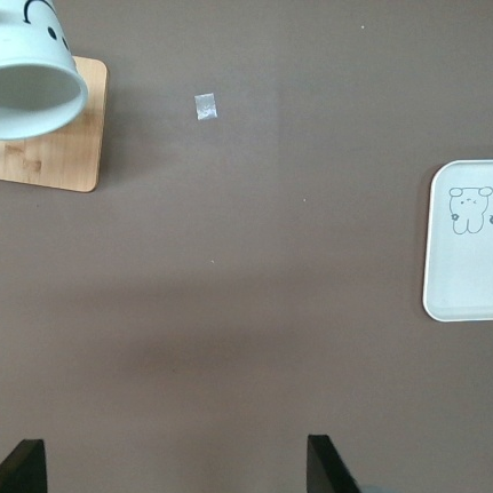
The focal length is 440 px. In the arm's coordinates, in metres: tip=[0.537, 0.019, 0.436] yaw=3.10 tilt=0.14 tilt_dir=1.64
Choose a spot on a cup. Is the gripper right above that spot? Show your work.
Cup: at (1, 57)
Spot straight below the gripper: (194, 252)
Gap right in the picture: about -0.109 m
Gap up in the picture: about 0.172 m
Picture right, in the arm's axes = (cos(yaw), sin(yaw)) = (cos(3.10), sin(3.10)) = (-0.999, 0.042)
Picture up, in the arm's axes = (-sin(yaw), cos(yaw)) = (-0.042, -0.999)
Move = gap right * picture right + gap up * picture up = -0.109 * (-0.999, 0.042) + 0.172 * (-0.042, -0.999) = (0.102, -0.176) m
Target = tip + move = (0.537, 0.019) + (0.102, -0.176) = (0.639, -0.157) m
Distance to move = sqrt(0.102^2 + (-0.176)^2) = 0.203 m
Lined up (within 0.02 m)? 0.203 >= 0.02, so no
